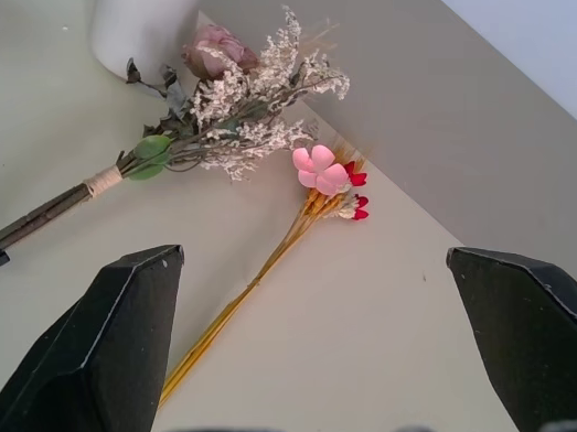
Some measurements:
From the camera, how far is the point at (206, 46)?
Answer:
~31.1 cm
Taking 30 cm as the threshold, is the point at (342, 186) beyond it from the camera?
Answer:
yep
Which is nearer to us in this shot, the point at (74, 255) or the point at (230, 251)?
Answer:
the point at (74, 255)
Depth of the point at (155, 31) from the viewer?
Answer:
~33.1 cm
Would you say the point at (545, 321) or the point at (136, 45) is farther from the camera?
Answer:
the point at (136, 45)
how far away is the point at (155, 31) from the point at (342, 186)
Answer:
~20.7 cm
